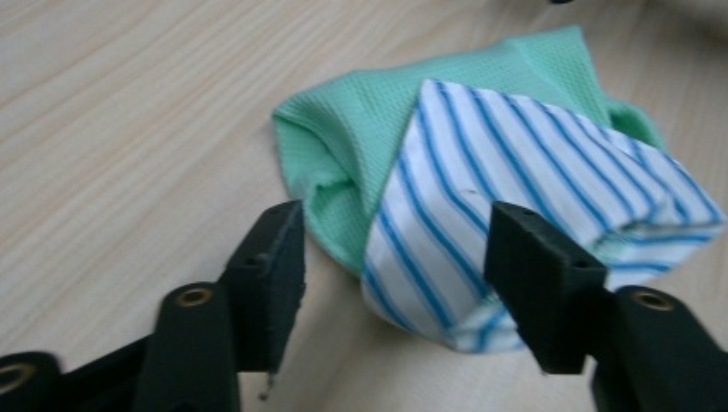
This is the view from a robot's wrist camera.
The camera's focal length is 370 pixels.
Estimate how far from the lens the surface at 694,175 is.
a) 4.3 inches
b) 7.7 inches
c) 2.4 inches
b

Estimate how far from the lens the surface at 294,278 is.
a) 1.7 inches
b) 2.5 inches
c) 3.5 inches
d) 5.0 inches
c

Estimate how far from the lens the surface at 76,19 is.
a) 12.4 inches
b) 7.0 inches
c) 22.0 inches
b

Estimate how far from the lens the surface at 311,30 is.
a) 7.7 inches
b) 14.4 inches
a

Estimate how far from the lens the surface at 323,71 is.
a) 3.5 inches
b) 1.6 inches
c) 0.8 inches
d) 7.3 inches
d

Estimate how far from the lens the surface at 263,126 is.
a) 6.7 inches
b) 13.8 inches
a

